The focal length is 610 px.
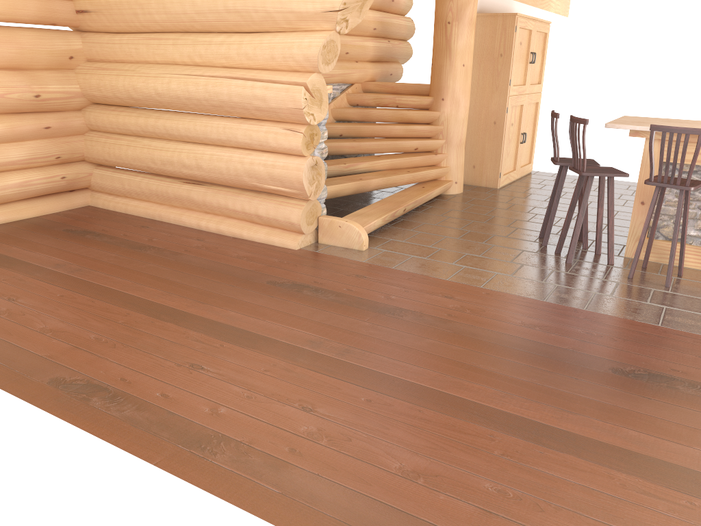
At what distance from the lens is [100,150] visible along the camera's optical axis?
697cm

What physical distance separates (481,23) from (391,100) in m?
1.69

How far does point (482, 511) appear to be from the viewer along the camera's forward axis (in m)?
2.50

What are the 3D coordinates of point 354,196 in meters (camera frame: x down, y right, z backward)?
(-0.90, 0.06, -8.18)

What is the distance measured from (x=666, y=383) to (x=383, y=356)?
167 cm

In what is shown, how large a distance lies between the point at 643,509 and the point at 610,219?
3.54 meters

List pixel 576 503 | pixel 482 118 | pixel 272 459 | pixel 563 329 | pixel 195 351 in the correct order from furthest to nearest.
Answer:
pixel 482 118 → pixel 563 329 → pixel 195 351 → pixel 272 459 → pixel 576 503

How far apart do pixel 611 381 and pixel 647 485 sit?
95 centimetres

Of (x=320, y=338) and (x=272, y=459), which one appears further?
(x=320, y=338)

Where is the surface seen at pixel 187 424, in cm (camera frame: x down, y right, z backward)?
(81, -81, -303)

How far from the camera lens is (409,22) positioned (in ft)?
30.6

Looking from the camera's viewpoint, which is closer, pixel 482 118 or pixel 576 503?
pixel 576 503

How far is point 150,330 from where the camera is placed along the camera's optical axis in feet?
13.3

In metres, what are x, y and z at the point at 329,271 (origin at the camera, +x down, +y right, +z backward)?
(0.07, -0.18, -5.27)

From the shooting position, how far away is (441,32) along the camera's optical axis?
791 centimetres

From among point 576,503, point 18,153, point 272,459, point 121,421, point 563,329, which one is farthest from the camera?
point 18,153

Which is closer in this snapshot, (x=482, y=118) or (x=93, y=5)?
(x=93, y=5)

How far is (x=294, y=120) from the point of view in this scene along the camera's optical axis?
556 cm

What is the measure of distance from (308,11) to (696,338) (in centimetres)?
398

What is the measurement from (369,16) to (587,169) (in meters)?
4.24

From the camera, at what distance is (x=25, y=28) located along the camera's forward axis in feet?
21.0

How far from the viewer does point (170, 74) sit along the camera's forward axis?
6072mm

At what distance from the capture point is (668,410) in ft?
10.8
